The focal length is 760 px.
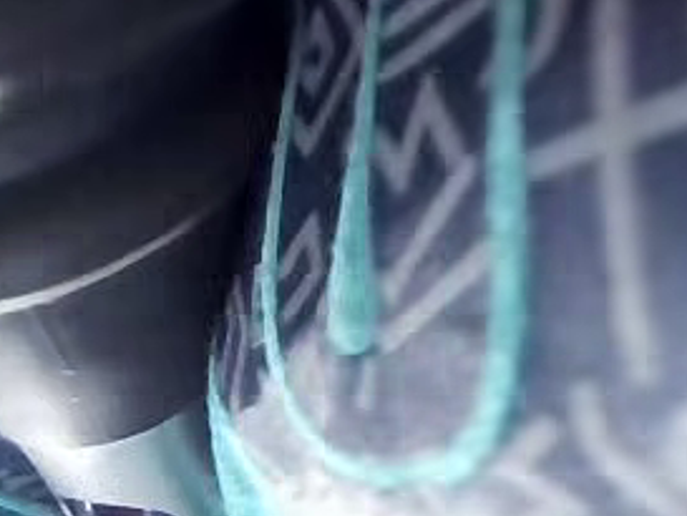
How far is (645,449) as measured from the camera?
0.110 feet

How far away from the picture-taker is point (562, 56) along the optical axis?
0.037 m

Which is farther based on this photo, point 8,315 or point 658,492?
point 8,315

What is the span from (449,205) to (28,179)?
2.9cm

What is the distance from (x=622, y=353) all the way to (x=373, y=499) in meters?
0.020

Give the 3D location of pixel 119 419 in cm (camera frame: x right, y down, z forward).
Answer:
(-2.0, 1.5, 6.7)

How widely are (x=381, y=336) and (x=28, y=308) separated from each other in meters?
0.030

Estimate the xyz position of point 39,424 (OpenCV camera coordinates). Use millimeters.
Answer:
(-27, 15, 65)

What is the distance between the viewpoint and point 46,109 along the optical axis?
0.048 meters

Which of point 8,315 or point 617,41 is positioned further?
point 8,315

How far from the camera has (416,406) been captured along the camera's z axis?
0.041 meters

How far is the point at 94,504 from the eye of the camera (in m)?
0.074

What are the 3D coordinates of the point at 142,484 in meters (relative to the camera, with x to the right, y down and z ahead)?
(-0.020, 0.023, 0.073)

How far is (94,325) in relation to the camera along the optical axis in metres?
0.060

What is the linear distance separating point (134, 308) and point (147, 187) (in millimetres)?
12

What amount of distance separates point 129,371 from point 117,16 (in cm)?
3.1

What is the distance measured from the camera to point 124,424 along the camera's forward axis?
68mm

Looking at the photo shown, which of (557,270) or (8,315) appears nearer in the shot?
(557,270)

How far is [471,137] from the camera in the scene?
0.039 metres

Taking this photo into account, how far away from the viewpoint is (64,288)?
5.7 cm
